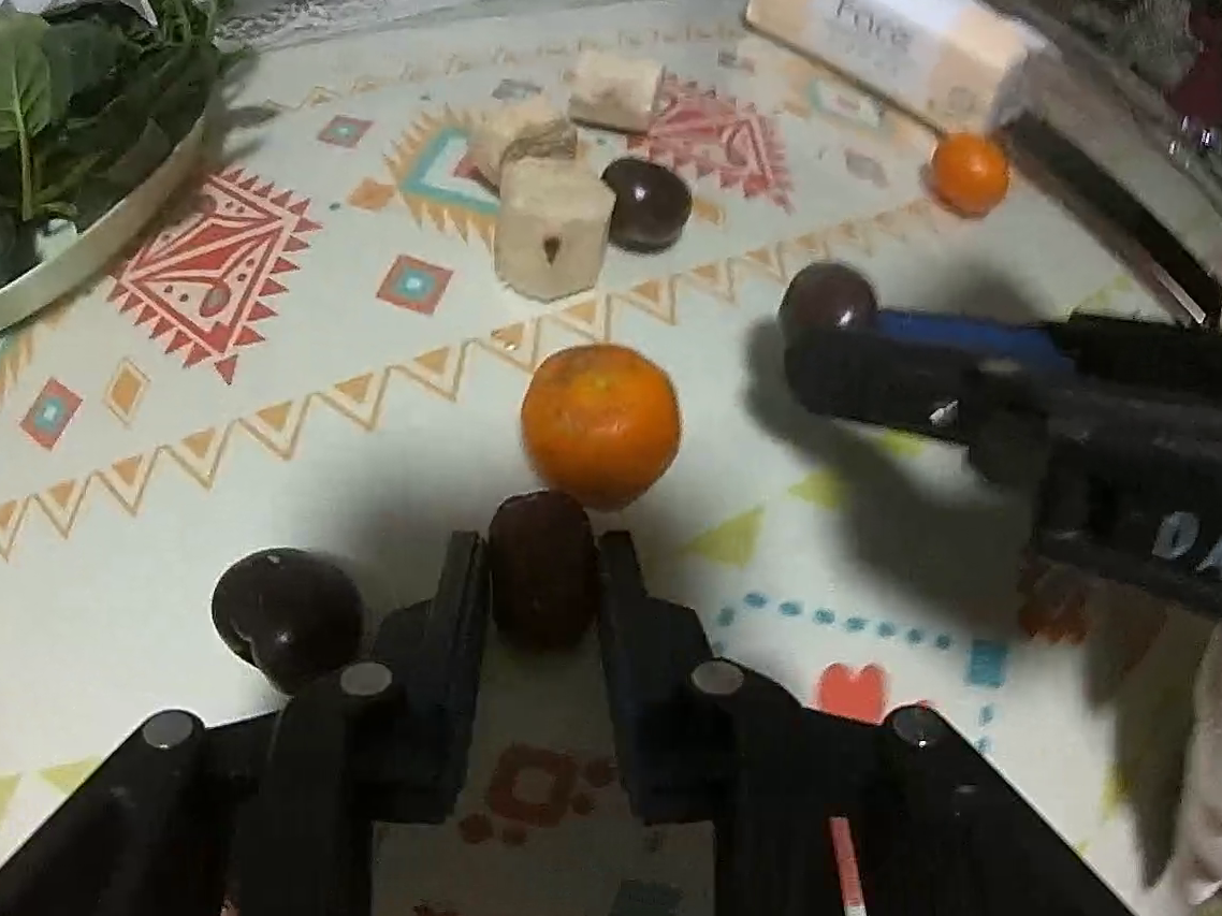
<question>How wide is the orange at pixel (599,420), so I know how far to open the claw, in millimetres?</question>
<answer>32 mm</answer>
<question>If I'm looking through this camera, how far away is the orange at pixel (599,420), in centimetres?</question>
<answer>12.3 cm</answer>
